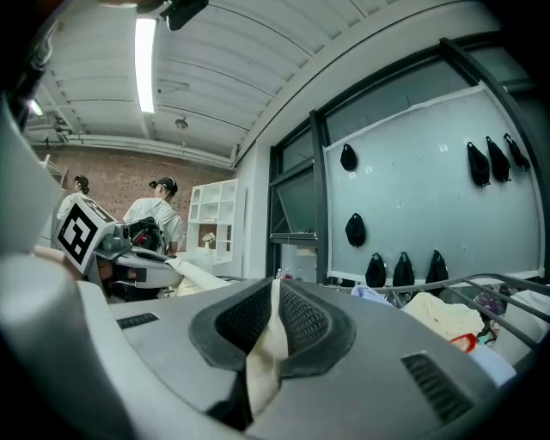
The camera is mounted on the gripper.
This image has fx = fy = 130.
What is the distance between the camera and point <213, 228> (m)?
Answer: 2.04 m
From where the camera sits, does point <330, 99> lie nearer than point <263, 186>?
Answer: yes
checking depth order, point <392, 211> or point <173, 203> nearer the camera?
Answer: point <392, 211>
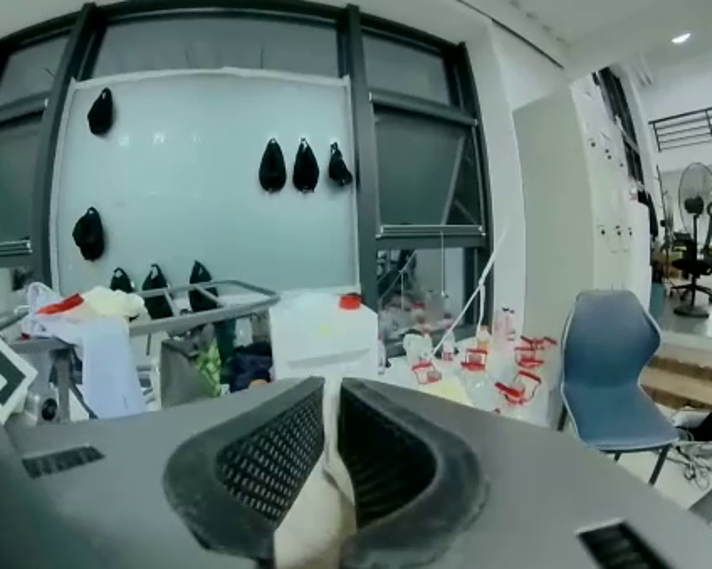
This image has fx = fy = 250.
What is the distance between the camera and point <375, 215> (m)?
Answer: 1.26 m
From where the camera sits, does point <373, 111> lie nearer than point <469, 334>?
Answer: yes
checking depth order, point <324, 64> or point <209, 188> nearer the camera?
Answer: point <209, 188>
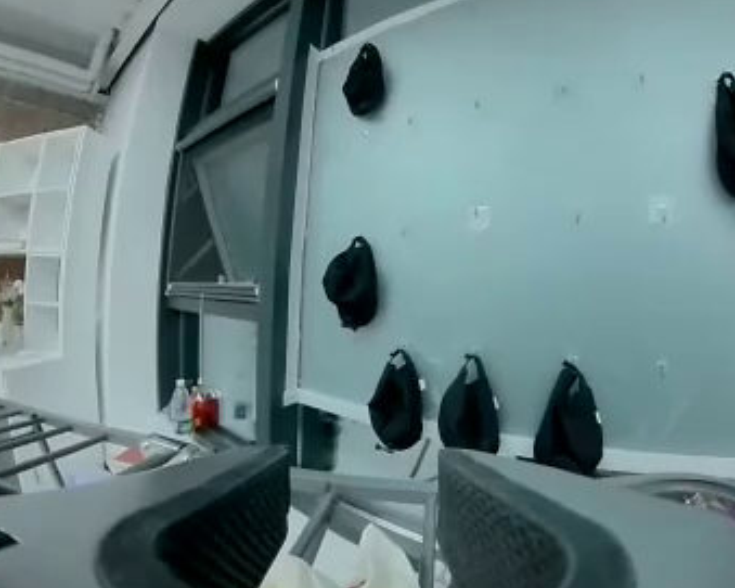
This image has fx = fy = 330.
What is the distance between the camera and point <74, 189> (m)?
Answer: 1.22 m
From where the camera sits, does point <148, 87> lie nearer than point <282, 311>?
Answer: no
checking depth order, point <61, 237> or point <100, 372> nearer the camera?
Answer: point <61, 237>
